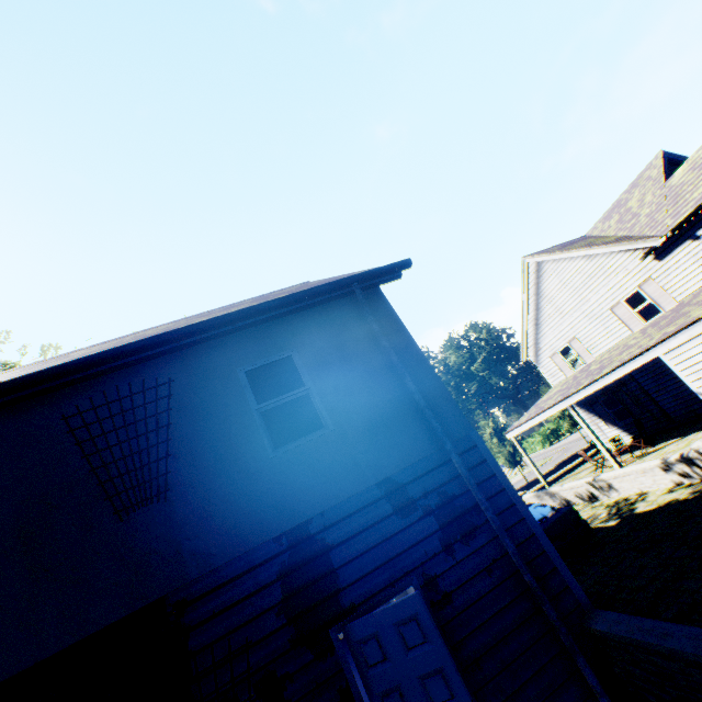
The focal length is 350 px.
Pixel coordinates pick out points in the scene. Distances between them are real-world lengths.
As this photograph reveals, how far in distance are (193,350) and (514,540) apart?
225 inches

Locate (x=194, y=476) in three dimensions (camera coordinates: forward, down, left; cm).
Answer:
(490, 175, 218)

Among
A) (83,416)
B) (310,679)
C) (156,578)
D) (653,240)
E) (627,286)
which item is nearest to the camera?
(310,679)

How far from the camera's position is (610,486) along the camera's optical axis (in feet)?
44.5

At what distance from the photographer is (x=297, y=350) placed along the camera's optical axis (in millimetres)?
6098

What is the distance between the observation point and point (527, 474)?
4328 cm

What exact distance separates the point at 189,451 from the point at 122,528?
116cm

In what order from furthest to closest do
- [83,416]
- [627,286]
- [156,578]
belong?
[627,286]
[83,416]
[156,578]

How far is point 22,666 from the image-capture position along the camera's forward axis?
3768mm

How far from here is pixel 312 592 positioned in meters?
4.40

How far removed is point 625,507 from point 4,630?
50.8 ft

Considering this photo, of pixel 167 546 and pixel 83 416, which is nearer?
pixel 167 546

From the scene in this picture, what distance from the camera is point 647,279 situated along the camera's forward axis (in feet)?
51.9

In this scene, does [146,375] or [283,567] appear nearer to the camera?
[283,567]

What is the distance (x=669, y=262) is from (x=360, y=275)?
1592 centimetres

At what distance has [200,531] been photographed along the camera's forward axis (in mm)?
4582

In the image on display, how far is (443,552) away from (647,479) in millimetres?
11706

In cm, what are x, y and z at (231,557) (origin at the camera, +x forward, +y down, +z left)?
(448, 264, 152)

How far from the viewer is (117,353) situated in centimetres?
523

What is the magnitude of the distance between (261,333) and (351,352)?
1616 millimetres

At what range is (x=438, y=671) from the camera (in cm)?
378

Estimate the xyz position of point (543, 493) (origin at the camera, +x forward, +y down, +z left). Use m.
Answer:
(17.06, 6.90, -9.36)
